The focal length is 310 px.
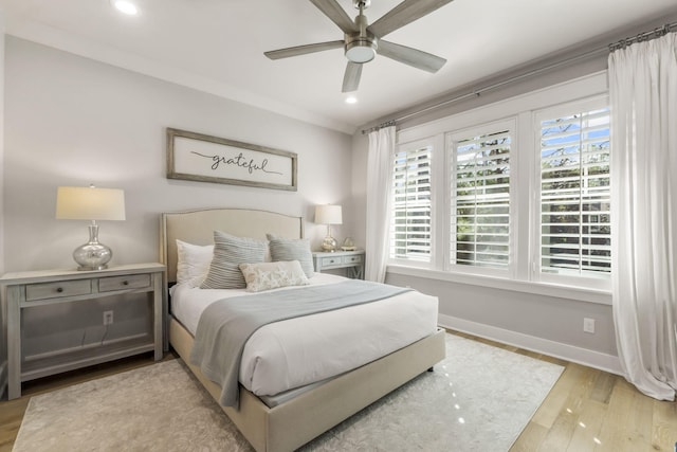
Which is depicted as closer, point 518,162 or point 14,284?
point 14,284

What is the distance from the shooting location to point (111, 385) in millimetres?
2295

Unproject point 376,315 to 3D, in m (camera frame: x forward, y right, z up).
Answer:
(2.04, 0.25, -0.60)

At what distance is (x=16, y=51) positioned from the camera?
8.03 feet

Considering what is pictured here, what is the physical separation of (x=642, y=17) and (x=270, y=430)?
376 cm

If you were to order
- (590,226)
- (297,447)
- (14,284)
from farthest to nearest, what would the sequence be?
(590,226) > (14,284) > (297,447)

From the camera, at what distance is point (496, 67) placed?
3055mm

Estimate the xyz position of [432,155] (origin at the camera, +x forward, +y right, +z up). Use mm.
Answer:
(3816, 1167, 884)

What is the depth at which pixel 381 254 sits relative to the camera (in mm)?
4266

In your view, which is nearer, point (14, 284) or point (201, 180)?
point (14, 284)

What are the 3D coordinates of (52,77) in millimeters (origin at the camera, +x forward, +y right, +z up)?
(2588, -2419, 1252)

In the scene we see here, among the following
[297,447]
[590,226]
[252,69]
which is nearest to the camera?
[297,447]

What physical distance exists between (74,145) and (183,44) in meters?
1.30

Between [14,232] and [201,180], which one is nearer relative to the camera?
[14,232]

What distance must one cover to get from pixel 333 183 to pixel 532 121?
2.63 m

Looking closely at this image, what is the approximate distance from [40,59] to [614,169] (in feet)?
15.6

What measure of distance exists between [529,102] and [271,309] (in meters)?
3.05

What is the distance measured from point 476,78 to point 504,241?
1.77 meters

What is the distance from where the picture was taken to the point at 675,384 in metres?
2.12

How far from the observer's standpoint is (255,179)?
12.5 feet

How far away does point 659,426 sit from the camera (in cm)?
184

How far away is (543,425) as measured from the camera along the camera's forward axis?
6.12 feet

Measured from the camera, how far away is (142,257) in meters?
3.00
